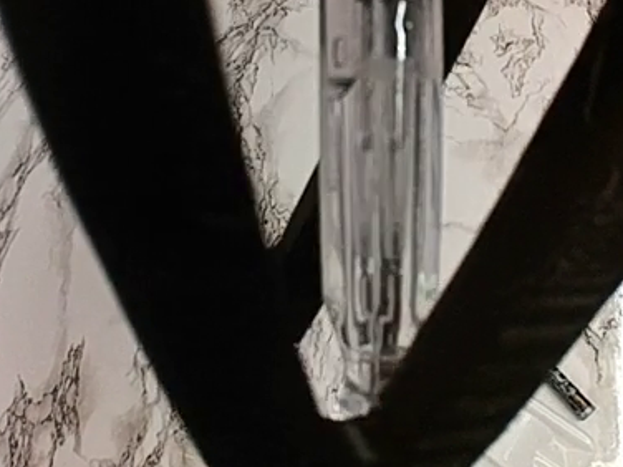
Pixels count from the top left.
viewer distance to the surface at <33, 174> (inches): 16.7
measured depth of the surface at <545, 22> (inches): 15.5
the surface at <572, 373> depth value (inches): 10.9
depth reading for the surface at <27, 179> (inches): 16.7
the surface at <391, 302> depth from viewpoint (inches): 3.5
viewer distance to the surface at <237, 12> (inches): 18.3
